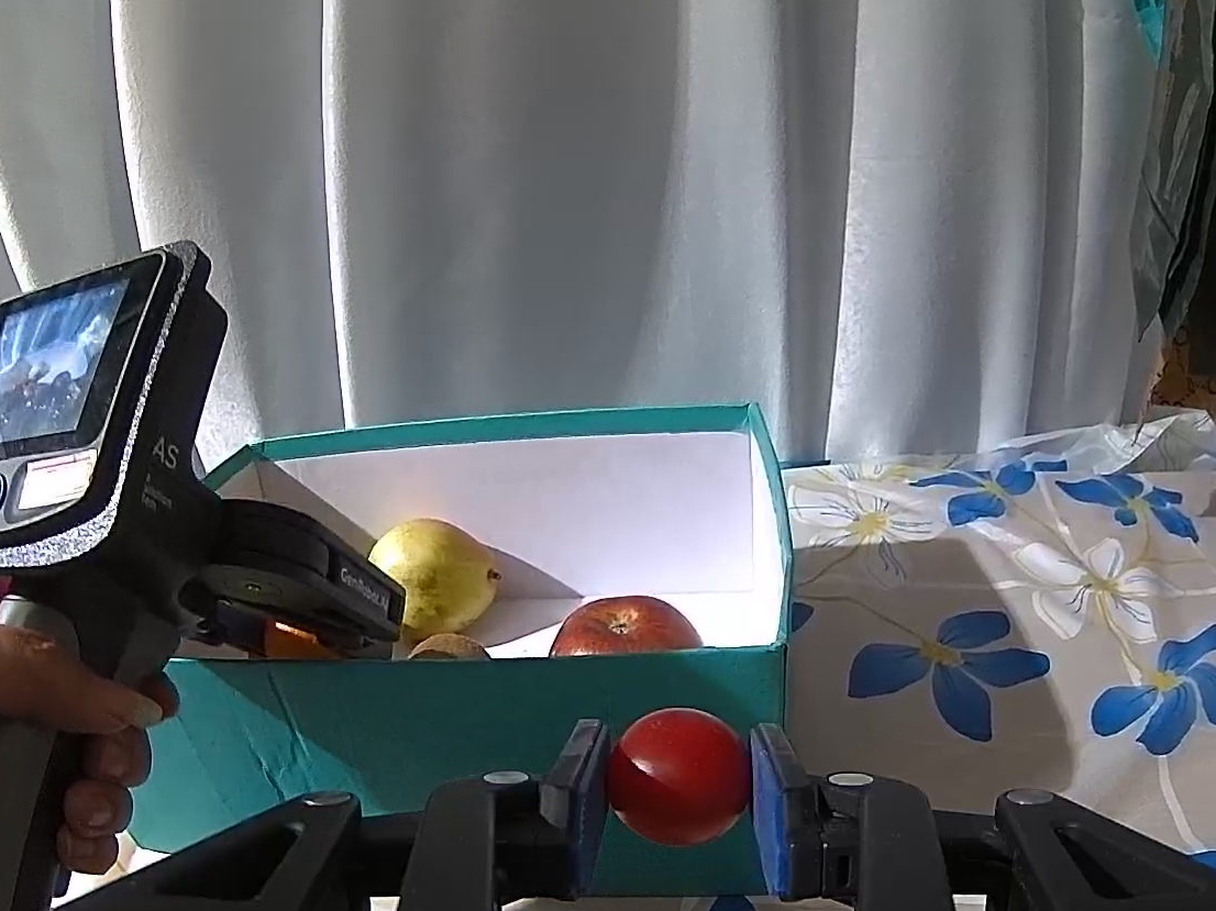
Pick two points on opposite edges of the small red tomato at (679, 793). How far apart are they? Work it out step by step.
Actual span ≈ 2.3 cm
Edge pixels: (679, 708), (679, 846)
Span in pixels = 846 - 708 = 138 px
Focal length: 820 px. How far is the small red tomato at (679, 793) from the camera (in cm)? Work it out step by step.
Distance from the camera = focal length · actual span / span in pixels = 820 · 2.3 / 138 = 13.7 cm
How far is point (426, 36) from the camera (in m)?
0.414
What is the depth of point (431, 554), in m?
0.400
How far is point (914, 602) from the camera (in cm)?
42.8
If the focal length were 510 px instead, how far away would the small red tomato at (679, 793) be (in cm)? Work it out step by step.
Distance from the camera = focal length · actual span / span in pixels = 510 · 2.3 / 138 = 8.5 cm
